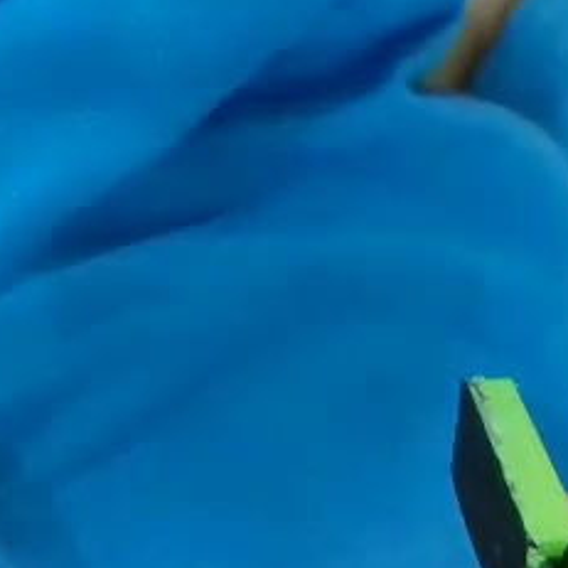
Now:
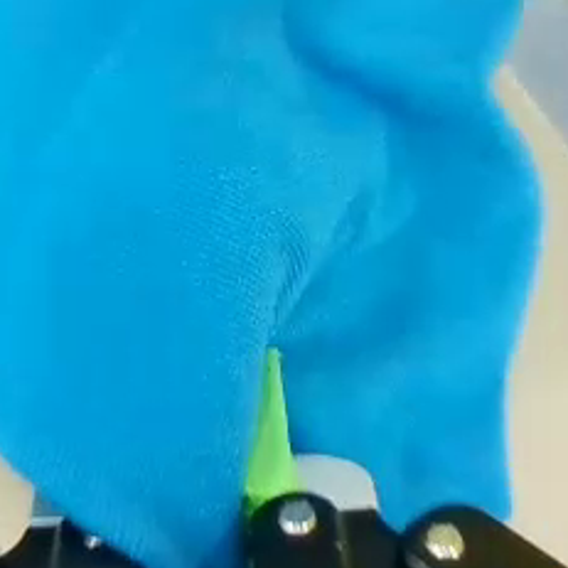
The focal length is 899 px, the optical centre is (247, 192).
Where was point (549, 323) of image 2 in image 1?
out of view
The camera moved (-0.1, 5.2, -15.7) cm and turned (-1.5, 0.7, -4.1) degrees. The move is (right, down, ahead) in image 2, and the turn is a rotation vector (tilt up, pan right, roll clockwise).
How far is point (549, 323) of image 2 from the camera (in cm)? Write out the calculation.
Match in image 1: out of view, so can't triangulate
Depth by eye: about 36.5 cm
